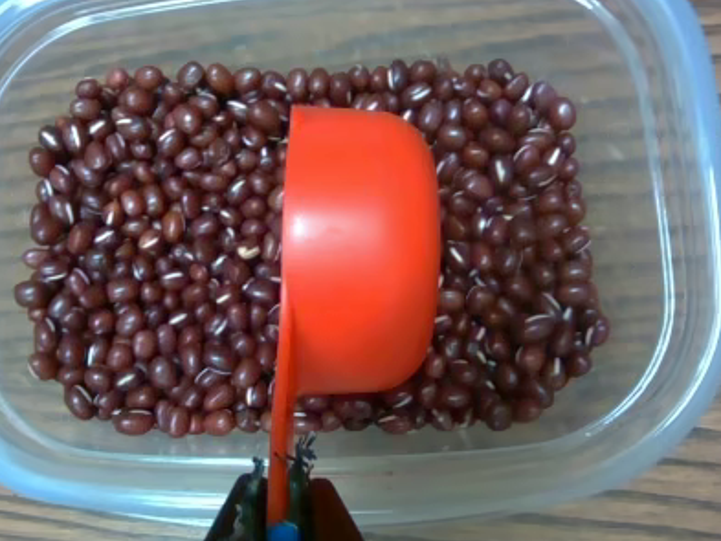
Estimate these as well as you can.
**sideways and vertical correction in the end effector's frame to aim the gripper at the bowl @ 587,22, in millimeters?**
87 mm to the right, 70 mm up

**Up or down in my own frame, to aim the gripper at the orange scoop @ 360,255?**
up

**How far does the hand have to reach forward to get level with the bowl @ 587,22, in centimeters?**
~12.7 cm

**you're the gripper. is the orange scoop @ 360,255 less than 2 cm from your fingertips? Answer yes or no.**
no

